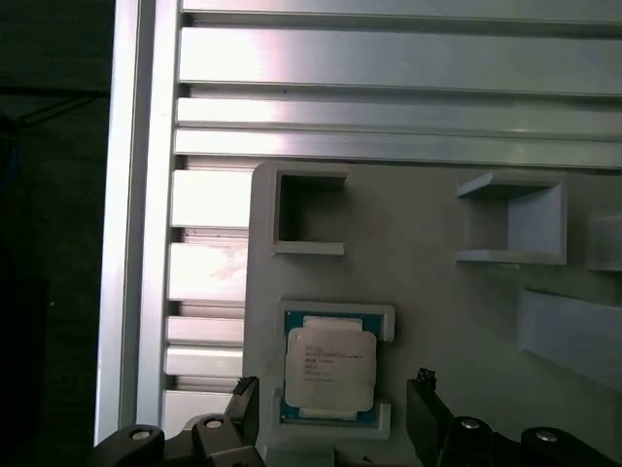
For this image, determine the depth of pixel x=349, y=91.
21.1 cm
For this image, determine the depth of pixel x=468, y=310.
19.8 cm
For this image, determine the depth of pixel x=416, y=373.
19.8 cm
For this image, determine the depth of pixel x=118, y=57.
21.1 cm
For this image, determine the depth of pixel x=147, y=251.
20.9 cm
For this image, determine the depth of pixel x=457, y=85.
20.8 cm
